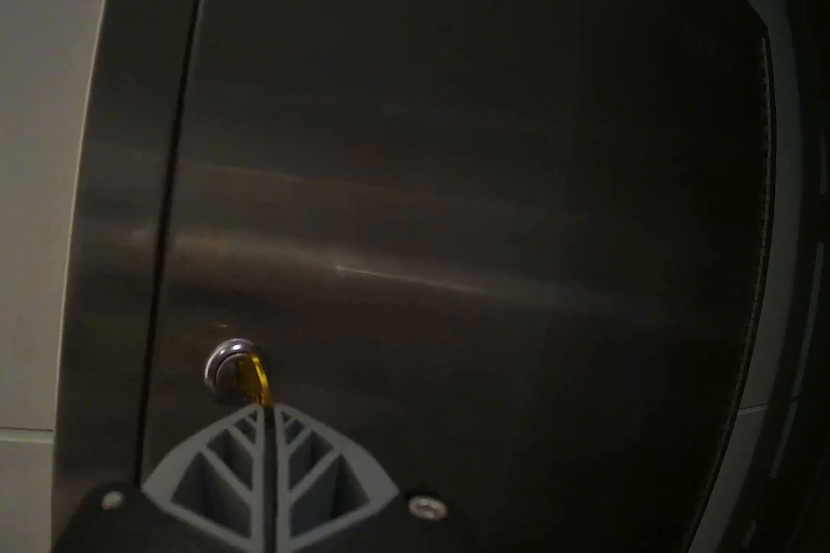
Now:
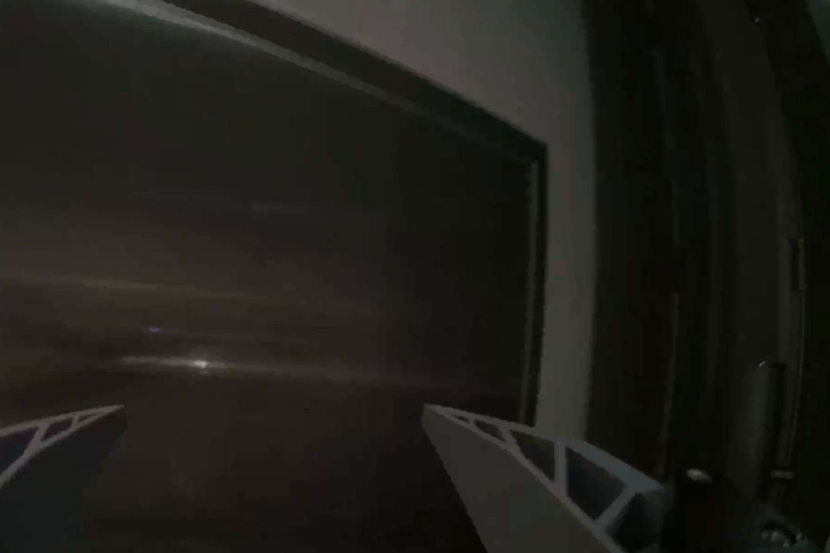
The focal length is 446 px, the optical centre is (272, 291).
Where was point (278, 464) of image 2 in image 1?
[564, 311]
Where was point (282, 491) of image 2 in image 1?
[563, 345]
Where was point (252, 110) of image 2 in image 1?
out of view
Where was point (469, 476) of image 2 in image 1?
on the gripper
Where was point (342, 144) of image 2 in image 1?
out of view
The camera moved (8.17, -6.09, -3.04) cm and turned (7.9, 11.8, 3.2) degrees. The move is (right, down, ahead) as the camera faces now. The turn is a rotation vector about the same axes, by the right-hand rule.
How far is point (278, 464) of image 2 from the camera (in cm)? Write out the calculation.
Same point in image 1: (564, 311)
Lens distortion: too large to triangulate
Depth: about 22.8 cm
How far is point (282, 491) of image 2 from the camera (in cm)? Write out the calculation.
Same point in image 1: (563, 345)
Lens distortion: too large to triangulate
Depth: about 22.9 cm
